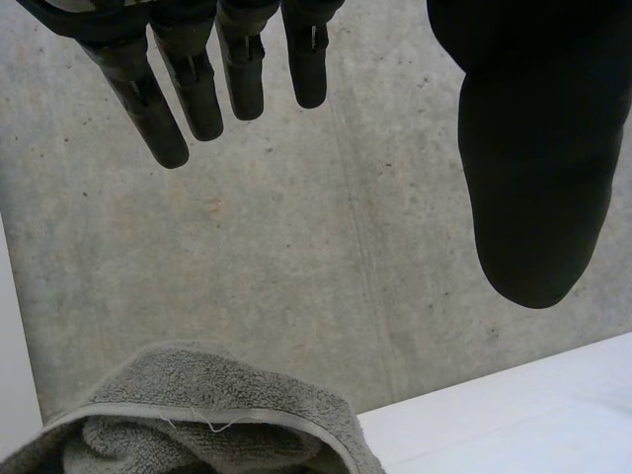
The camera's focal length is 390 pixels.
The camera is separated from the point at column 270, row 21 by 0.691 m.
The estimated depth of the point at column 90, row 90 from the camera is 0.633 m.
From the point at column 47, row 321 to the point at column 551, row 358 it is 0.896 m.
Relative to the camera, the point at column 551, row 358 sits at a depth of 0.743 m.
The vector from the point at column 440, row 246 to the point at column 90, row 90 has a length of 0.665 m.
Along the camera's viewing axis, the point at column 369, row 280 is 0.701 m out.
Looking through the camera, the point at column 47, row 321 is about 0.609 m away.
